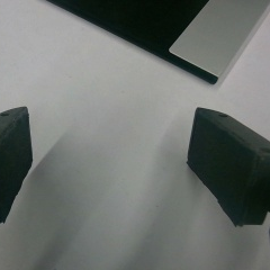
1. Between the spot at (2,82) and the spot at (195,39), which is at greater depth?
the spot at (195,39)
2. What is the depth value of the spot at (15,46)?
13.2 cm
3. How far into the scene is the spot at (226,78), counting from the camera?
13.6 cm
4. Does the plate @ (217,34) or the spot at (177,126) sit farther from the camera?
the plate @ (217,34)
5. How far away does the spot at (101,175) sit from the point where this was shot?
10.5 cm
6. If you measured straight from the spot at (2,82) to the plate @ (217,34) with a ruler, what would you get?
12.4 cm
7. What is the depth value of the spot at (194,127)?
10.1 cm
